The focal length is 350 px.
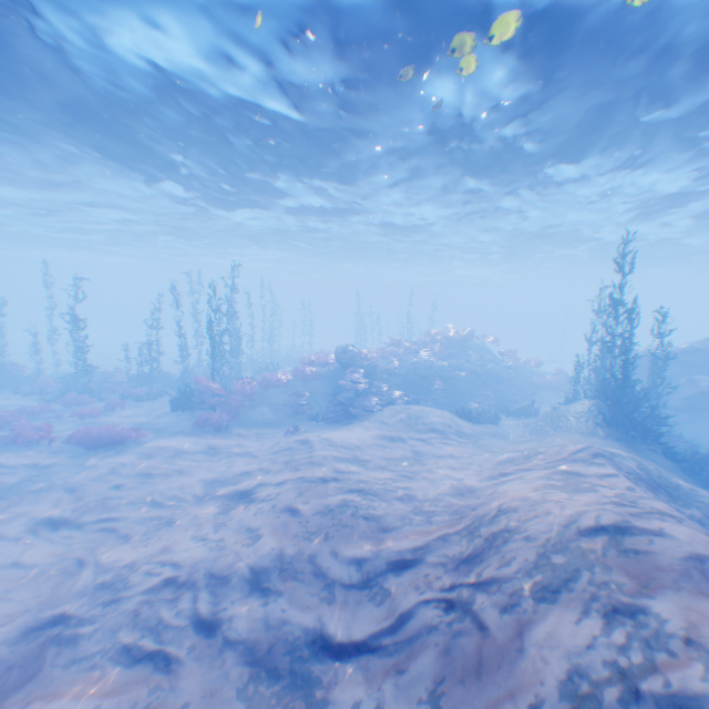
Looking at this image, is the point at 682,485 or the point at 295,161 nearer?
the point at 682,485

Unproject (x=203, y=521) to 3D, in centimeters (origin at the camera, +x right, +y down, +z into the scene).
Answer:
(-363, 401, 852)

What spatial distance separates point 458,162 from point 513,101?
4876mm

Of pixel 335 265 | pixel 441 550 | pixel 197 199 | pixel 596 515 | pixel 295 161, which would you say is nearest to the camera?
pixel 596 515

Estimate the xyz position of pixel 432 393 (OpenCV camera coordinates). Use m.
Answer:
(4.68, 2.36, 21.23)

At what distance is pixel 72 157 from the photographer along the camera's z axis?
680 inches

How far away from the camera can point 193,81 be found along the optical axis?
11125 mm

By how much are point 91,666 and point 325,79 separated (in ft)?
47.2

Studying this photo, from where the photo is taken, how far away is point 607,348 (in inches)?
553

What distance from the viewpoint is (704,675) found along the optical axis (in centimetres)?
286

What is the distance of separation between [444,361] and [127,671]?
2105cm

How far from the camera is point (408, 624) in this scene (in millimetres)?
4965

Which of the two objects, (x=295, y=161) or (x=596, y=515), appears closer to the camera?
(x=596, y=515)

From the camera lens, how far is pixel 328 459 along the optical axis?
1107cm

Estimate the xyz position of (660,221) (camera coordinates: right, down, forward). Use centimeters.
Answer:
(2183, -951, 2527)

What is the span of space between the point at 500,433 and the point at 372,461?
24.6 feet

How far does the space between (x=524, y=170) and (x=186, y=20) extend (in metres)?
15.0

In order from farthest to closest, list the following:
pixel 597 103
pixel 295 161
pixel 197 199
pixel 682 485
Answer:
pixel 197 199
pixel 295 161
pixel 597 103
pixel 682 485

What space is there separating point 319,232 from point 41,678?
103 feet

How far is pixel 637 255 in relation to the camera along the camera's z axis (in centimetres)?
3912

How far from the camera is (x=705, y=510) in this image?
7.41 metres

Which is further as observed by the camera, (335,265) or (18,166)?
(335,265)

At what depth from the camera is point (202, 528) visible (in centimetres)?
816
